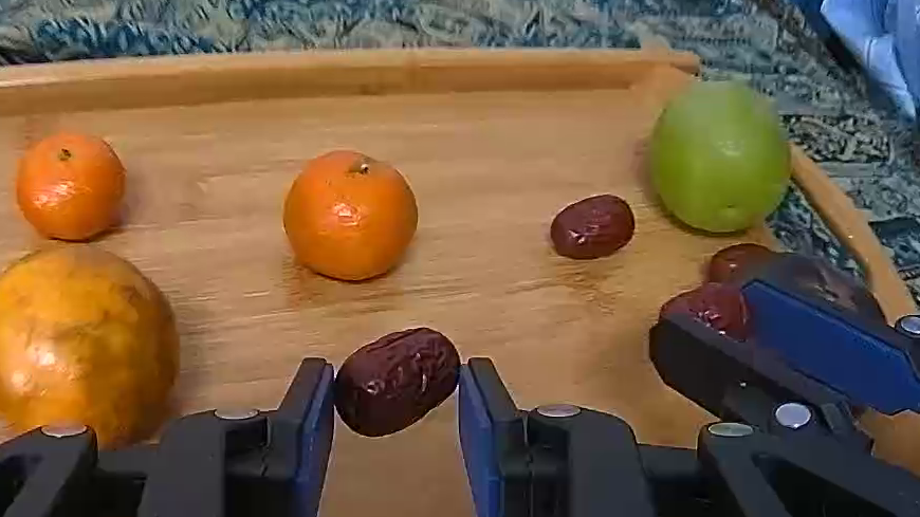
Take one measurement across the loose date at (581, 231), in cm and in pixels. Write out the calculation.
Physical size: about 3.2 cm
Edge pixels: (551, 242), (634, 214)
Apparent size = sqrt((634 - 551)^2 + (242 - 214)^2) = 88 px
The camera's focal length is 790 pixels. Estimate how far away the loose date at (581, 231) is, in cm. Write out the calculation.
Distance = focal length * physical size / apparent size = 790 * 3.2 / 88 = 28.7 cm
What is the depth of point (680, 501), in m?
0.090
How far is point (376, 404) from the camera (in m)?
0.149
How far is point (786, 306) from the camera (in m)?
0.177
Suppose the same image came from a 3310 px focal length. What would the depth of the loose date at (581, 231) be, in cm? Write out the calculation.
Distance = focal length * physical size / apparent size = 3310 * 3.2 / 88 = 120.4 cm
